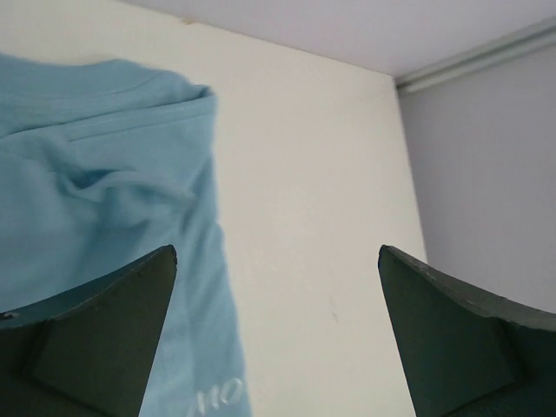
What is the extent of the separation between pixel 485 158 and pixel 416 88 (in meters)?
0.162

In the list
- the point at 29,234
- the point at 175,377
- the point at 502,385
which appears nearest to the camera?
the point at 502,385

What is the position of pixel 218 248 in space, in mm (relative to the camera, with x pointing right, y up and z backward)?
(-42, -25, -244)

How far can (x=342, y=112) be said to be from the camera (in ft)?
1.300

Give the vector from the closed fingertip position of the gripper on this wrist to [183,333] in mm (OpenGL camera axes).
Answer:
(-57, -58, -61)

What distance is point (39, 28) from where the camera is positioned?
0.170 m

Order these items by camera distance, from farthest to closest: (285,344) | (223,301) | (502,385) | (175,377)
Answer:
(285,344) > (223,301) > (175,377) > (502,385)

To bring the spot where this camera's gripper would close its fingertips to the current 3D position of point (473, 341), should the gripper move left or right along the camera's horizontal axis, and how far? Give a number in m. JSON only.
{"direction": "right", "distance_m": 0.046}

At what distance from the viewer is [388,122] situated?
499 millimetres

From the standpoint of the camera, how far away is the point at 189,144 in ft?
0.767

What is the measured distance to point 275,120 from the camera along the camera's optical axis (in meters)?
0.303

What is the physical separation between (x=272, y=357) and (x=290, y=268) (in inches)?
2.98

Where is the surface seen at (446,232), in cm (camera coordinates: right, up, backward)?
(29.8, -3.3, -58.5)

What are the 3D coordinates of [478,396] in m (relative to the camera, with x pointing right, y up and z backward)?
(0.045, -0.040, -0.073)

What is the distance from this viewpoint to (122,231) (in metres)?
0.199

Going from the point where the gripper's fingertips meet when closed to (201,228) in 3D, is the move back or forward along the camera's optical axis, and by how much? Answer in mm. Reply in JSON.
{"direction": "forward", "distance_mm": 87}

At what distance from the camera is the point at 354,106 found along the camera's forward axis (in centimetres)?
42.1

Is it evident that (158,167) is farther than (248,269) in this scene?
No

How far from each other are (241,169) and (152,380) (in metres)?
0.158

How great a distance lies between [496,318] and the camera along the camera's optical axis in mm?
69

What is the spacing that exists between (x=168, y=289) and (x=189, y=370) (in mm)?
103

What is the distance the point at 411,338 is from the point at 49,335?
102mm

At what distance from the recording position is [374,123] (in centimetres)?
46.0

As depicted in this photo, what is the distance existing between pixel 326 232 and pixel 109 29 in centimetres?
24.8

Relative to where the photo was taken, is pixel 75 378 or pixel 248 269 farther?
pixel 248 269

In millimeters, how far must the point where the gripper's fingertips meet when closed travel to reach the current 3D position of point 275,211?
145
